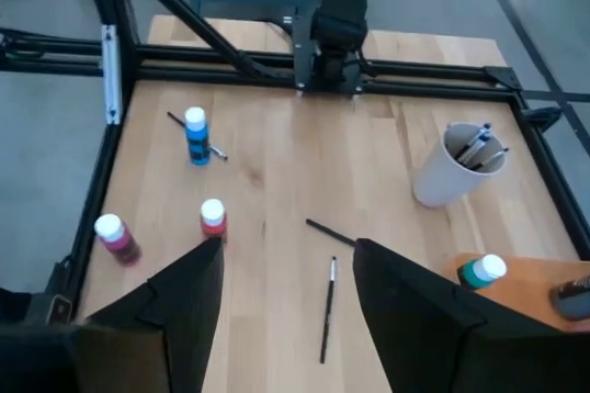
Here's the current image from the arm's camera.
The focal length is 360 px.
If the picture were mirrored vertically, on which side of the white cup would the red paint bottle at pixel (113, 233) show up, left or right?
left
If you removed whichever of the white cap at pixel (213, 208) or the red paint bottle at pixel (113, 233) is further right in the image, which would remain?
the red paint bottle
